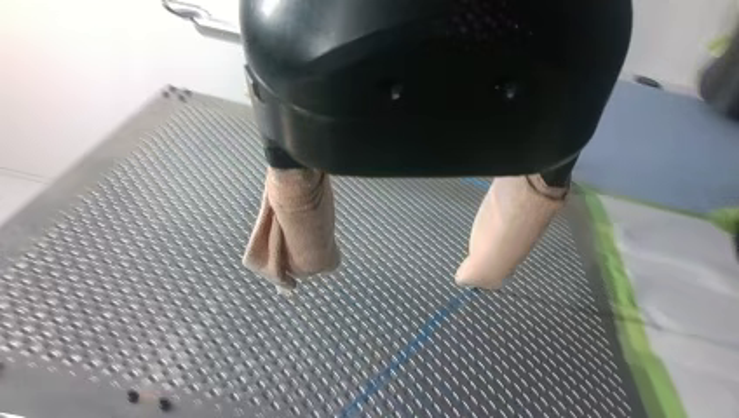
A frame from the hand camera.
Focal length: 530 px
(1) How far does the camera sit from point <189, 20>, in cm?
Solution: 139.5 centimeters
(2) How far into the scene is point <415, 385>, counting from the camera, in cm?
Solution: 56.8 centimeters
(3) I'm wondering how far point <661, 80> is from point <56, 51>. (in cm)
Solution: 175.4 centimeters
